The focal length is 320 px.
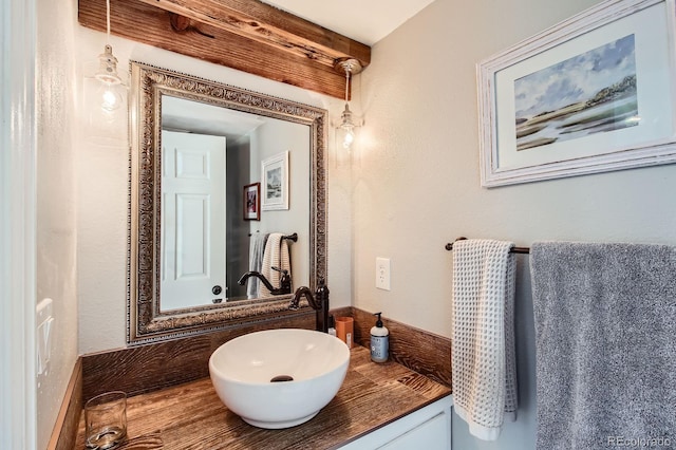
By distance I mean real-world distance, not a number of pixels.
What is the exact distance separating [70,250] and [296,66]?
1015mm

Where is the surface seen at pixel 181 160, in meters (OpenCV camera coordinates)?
(-0.53, -0.22, 1.07)

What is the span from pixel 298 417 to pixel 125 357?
1.88 feet

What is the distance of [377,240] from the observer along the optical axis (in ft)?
4.44

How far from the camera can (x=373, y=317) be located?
4.40ft

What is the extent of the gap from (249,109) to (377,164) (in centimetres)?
55

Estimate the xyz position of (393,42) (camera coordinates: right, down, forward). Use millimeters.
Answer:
(222, -731, 1276)

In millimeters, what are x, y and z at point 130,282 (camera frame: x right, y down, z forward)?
(-636, 176, 976)

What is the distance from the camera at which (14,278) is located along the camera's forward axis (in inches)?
14.4

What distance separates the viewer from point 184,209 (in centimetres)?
107

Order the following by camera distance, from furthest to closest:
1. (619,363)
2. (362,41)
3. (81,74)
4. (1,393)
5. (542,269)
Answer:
(362,41), (81,74), (542,269), (619,363), (1,393)

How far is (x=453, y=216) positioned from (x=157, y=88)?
1.05 m

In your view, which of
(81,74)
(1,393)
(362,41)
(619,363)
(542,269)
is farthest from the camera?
(362,41)

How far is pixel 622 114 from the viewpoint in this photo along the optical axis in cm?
71

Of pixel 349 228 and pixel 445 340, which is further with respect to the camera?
pixel 349 228

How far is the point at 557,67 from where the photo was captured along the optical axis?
824 millimetres

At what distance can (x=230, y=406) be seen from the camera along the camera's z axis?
793 mm

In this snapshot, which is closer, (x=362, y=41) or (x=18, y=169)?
(x=18, y=169)

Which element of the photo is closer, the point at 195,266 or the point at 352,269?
the point at 195,266

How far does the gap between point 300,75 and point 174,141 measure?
1.90 ft

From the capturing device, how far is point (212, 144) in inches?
44.6

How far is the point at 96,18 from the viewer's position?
36.9 inches

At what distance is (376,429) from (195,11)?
4.42 ft
